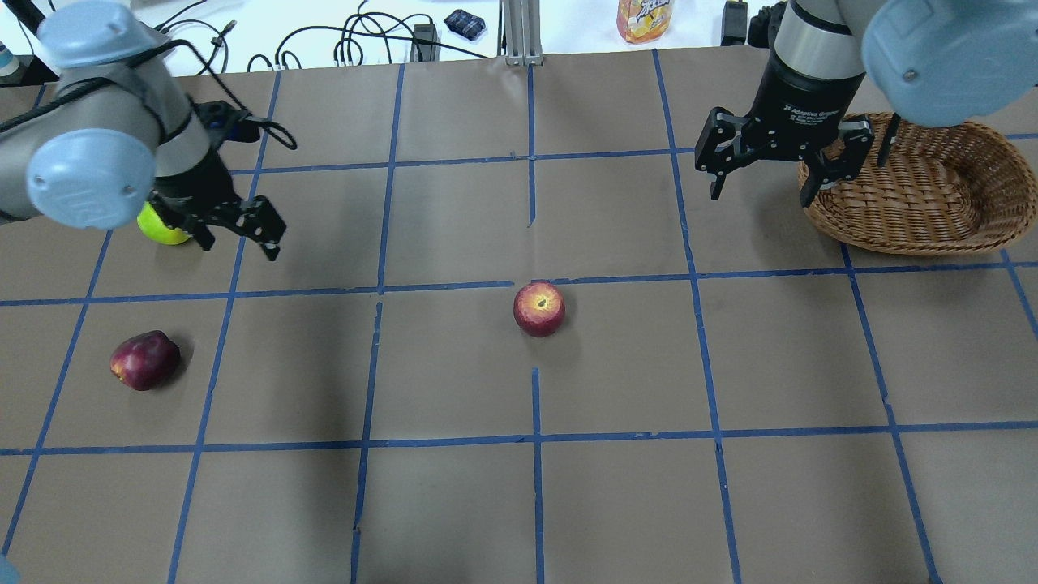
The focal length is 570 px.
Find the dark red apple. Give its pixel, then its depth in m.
(147, 361), 0.795 m
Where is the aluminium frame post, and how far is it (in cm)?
(523, 45), 102.4 cm
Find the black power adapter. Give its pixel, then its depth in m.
(418, 52), 1.159 m
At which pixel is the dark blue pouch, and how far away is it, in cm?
(471, 27), 120.4 cm
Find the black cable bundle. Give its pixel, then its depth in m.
(383, 27), 1.221 m
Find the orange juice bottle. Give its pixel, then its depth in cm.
(637, 21), 114.1 cm
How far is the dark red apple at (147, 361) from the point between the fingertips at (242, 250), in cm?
22.9
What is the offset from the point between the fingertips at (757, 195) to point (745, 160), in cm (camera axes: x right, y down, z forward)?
-3.7, -2.4, -6.1
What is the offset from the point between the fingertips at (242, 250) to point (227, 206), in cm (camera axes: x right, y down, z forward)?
3.0, -4.3, -9.6
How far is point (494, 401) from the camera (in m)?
0.806
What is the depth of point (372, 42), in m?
1.228
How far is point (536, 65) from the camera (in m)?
1.052
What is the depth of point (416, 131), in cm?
102.1
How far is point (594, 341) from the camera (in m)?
0.836
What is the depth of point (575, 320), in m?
0.857
